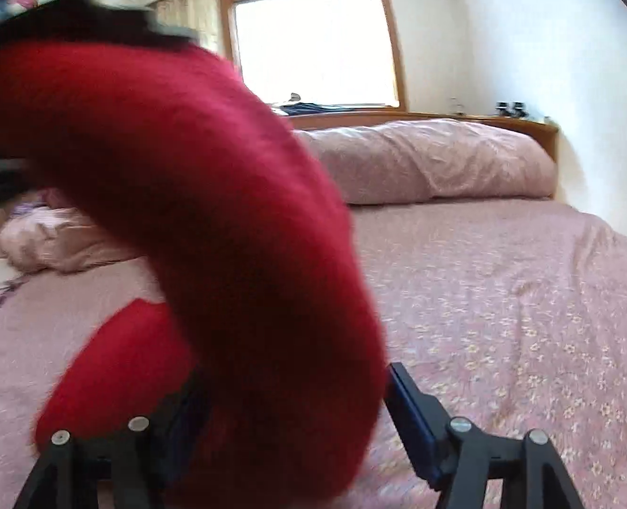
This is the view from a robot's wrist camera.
[request] Could you estimate how far the point at (495, 417) is from the camera, in centimetres?
[reply] 13.2 cm
[request] Could you estimate how far the point at (443, 216) is from the camera, in centimetres?
[reply] 49.2 cm
[request] Could you estimate how far the bedspread at (522, 307) is from the camera, in centimetres?
[reply] 22.8 cm
[request] Could you estimate how far the point at (312, 108) is from the camera, in centimetres?
[reply] 216.9 cm
